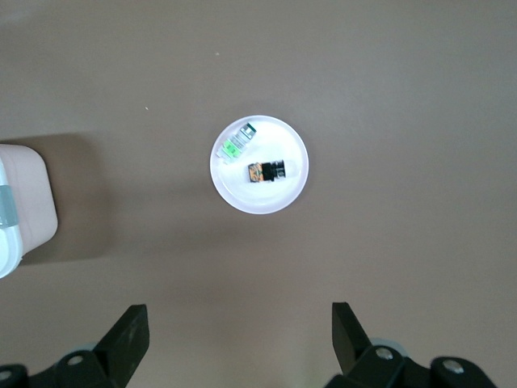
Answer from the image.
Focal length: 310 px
How broad is the small pink plate, in cm? No need to be exact.

19 centimeters

Tell me how far into the scene the white lidded box sits, measured from the camera. (Unit: cm) No need to be exact.

51 centimeters

The orange switch — depth, in cm? No need to be exact.

60 centimeters

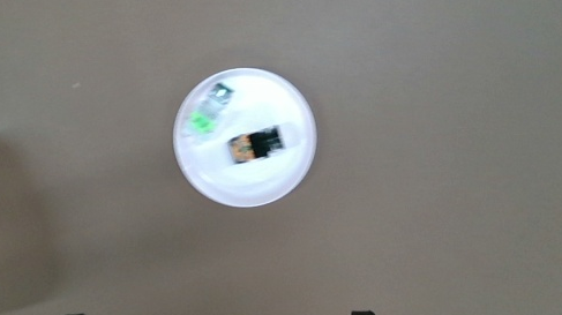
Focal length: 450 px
Tell me how far into the scene the small pink plate sits, measured from the camera. (Unit: cm) No need to be exact.

61 centimeters

The orange switch — depth, in cm? No need to be exact.

60 centimeters

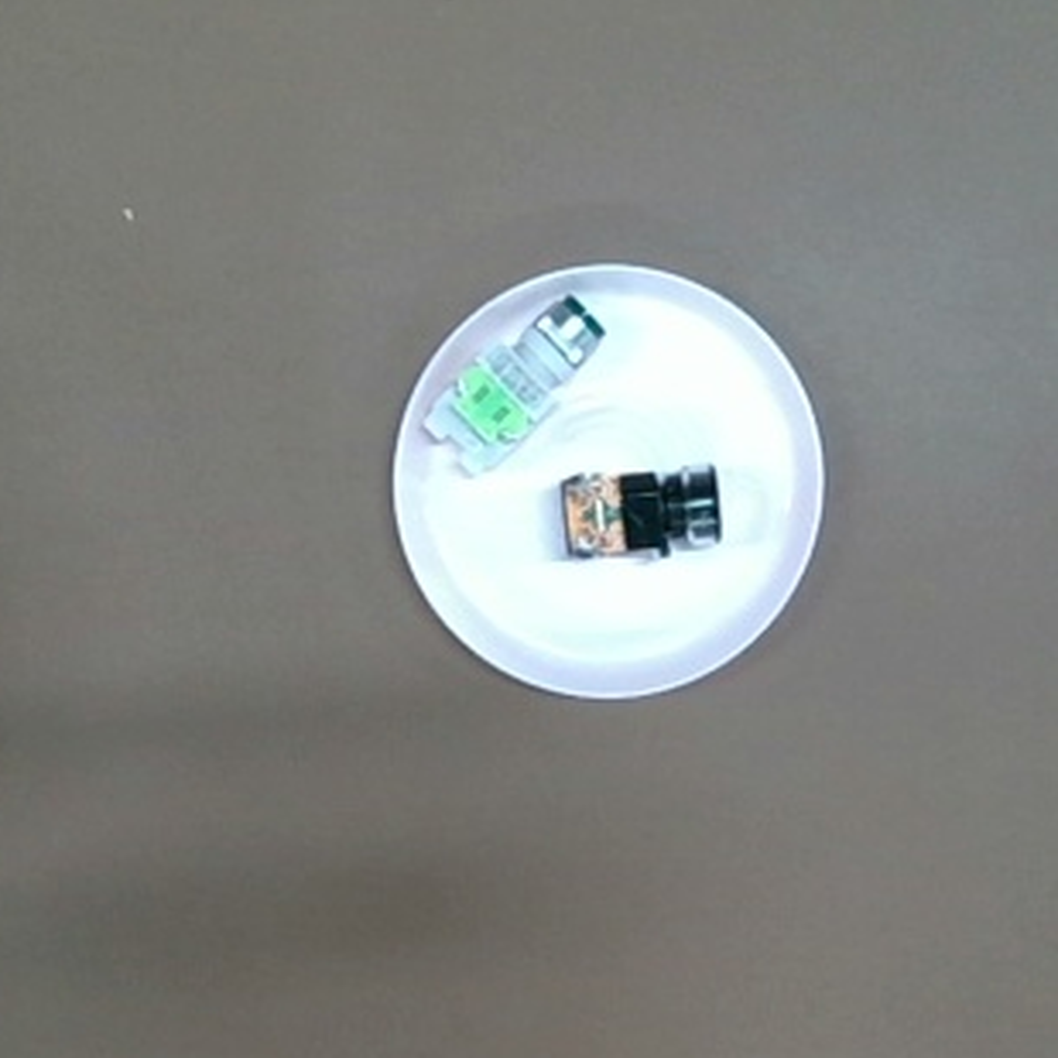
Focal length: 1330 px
Tell me how far into the scene the pink plate sits, measured from the camera. (Unit: cm) No need to be exact.

59 centimeters

The orange switch — depth, in cm? No need to be exact.

57 centimeters

